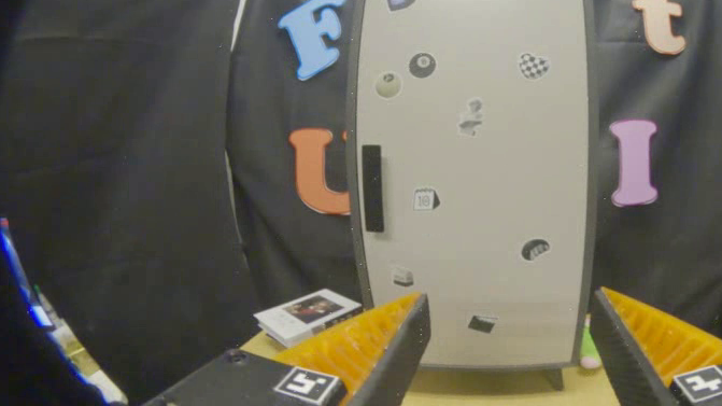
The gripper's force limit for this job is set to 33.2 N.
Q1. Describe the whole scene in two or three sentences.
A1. A tall pale cabinet with a dark handle and scattered stickers on its door stands on a light yellowish surface in front of black fabric. Colourful letters hang on the fabric on either side, and a white book-like item with a picture on it lies to the left of the cabinet. Two gripper fingers with orange ribbed parts and black-and-white markers reach in from the bottom.

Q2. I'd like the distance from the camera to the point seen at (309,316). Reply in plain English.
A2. The point seen at (309,316) is at a depth of 89.6cm.

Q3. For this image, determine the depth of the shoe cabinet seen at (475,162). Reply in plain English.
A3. The distance from the camera to the shoe cabinet seen at (475,162) is 51.9cm.

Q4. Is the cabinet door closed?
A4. Yes, the cabinet door appears closed.

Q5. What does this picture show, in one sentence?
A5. It shows a robot gripper facing a pale, sticker-covered cabinet door with colourful letters on the black fabric around it.

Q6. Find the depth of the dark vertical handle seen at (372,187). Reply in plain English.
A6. From where the picture was taken, the dark vertical handle seen at (372,187) is about 58.7cm away.

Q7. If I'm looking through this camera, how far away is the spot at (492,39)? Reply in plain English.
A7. Seen from the camera, the spot at (492,39) lies at a depth of 46.6cm.

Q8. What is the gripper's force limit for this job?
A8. The gripper's force limit is 33.2 N.

